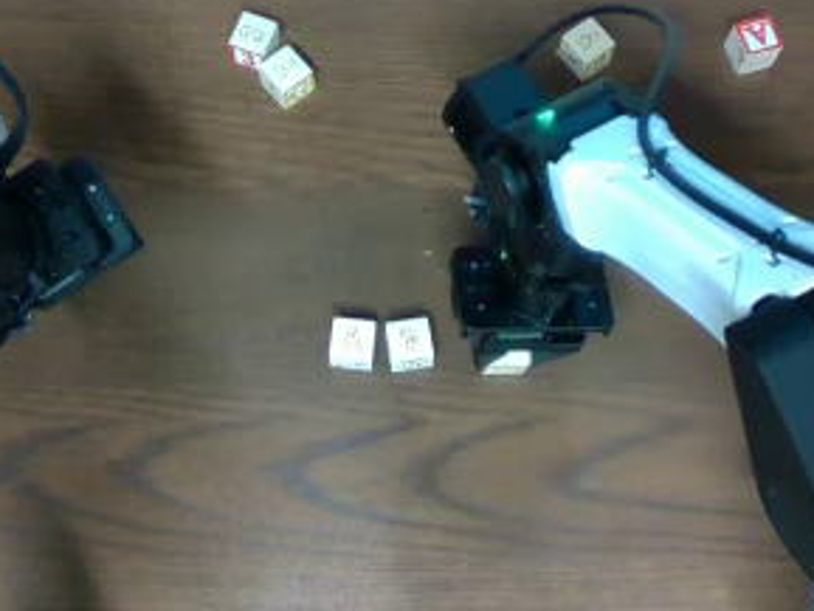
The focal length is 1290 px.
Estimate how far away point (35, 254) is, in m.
0.69
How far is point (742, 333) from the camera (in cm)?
50.5
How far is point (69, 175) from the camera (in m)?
0.73
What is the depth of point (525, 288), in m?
0.80
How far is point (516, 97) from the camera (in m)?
0.77
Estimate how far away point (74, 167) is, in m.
0.73
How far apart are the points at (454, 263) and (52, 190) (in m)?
0.27
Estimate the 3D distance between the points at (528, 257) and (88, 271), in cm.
25.9
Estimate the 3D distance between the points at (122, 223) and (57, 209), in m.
0.04
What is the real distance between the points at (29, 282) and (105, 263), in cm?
4.4
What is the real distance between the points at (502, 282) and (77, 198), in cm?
26.9
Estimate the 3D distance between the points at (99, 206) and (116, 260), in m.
0.03
